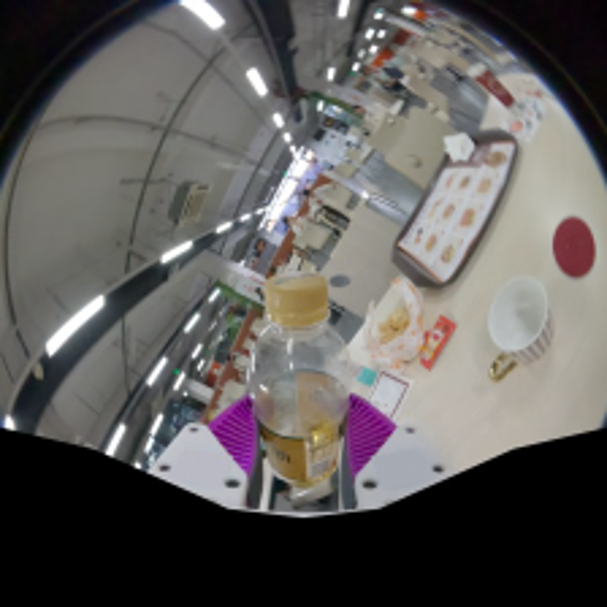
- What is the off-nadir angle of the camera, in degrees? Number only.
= 80
